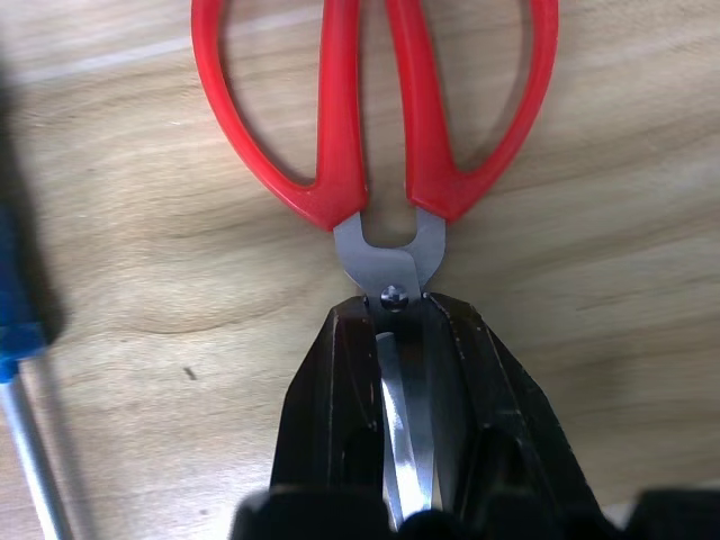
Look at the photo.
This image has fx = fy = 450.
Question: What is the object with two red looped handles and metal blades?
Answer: It is a pair of scissors.

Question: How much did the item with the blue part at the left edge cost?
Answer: The photo doesn't show its price, so I can't tell.

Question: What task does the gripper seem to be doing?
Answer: It seems to be grasping or releasing a cutting tool on a wooden surface.

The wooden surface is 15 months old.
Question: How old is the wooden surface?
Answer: 15 months

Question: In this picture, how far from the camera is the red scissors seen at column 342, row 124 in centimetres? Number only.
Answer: 10.3

